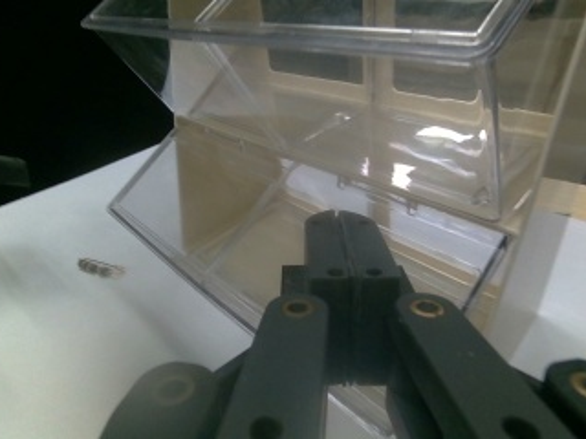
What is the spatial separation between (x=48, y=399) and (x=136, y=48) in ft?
0.76

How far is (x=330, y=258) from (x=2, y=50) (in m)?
0.92

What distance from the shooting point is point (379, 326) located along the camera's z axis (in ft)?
0.27

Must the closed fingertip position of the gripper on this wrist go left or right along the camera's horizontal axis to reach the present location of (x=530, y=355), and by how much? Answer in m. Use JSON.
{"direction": "right", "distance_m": 0.137}

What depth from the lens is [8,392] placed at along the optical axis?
27.1 cm

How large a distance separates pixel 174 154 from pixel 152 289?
0.383ft

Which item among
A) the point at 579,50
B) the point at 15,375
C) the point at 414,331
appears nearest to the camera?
the point at 414,331

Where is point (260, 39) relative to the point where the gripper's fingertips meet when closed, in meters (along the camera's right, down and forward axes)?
(-0.023, -0.073, 0.034)

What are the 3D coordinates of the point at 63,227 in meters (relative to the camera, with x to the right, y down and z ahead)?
(-0.255, 0.009, 0.445)

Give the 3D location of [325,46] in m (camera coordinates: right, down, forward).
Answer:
(0.010, -0.056, 0.128)

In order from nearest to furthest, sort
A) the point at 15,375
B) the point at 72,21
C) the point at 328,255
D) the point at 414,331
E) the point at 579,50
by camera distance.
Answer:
the point at 414,331, the point at 328,255, the point at 579,50, the point at 15,375, the point at 72,21

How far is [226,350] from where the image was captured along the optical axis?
0.28 meters

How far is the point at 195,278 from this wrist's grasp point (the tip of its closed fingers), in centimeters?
13.2

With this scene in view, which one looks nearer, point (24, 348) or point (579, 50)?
point (579, 50)

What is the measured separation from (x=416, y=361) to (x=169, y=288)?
0.31m

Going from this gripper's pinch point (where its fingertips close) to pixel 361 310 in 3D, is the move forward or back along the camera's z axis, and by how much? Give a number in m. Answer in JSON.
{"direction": "back", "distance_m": 0.032}

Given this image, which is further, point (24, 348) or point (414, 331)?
point (24, 348)

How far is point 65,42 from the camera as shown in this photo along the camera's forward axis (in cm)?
81.1

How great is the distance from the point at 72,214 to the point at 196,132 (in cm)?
24.2

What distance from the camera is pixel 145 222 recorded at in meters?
0.32

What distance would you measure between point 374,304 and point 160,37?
174mm

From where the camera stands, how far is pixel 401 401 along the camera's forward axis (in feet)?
0.23

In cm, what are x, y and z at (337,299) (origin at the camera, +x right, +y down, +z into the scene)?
(0.9, 1.6, 8.1)

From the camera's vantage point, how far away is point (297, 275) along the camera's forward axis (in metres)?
0.09

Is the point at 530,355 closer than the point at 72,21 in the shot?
Yes

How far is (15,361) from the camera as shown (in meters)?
0.29

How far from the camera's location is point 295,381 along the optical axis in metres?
0.05
